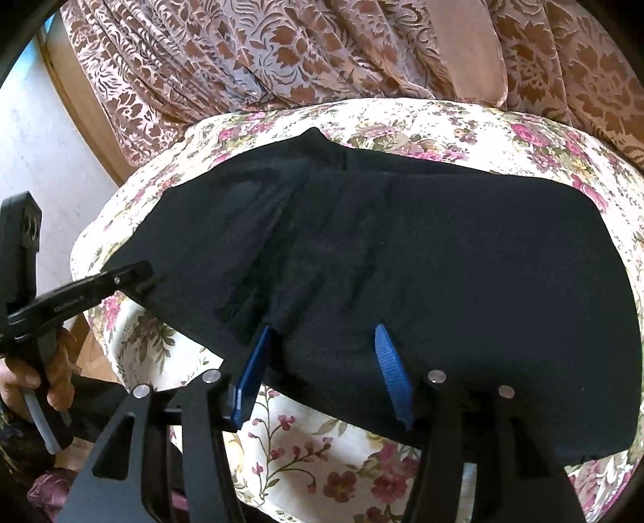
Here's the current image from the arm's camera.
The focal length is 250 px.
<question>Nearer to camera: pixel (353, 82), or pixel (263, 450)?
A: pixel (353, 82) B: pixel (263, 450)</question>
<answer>B</answer>
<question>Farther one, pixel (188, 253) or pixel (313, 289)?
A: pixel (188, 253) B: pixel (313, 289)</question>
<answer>A</answer>
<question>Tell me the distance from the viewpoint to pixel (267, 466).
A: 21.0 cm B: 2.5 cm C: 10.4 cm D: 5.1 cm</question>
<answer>C</answer>
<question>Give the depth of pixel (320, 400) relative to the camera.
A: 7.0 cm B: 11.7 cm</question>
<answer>B</answer>
